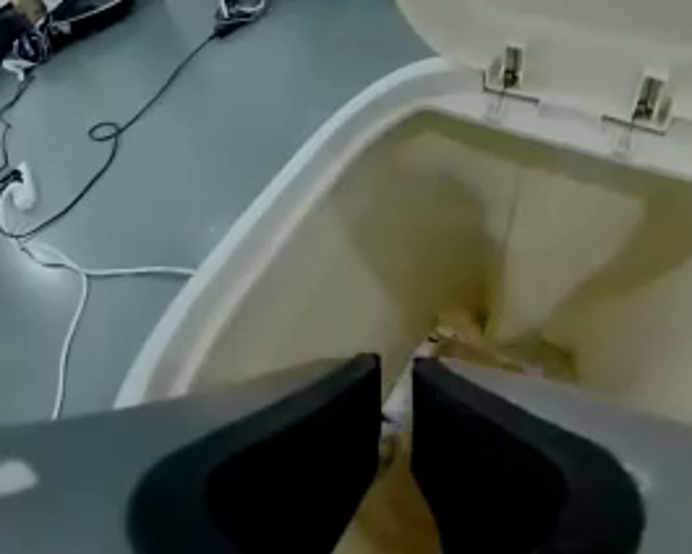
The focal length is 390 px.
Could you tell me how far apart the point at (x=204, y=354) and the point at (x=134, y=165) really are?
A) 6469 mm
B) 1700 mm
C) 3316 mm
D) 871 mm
D) 871 mm
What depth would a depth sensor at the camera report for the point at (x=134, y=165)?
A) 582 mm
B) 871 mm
B) 871 mm
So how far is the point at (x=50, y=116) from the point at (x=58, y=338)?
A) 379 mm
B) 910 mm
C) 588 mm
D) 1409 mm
B) 910 mm
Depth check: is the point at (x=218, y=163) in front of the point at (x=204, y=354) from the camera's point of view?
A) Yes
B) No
B) No
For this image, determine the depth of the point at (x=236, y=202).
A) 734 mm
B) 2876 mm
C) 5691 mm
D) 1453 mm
A) 734 mm
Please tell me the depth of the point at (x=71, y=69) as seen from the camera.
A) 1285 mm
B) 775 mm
A) 1285 mm
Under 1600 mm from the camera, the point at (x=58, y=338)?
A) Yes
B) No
A) Yes
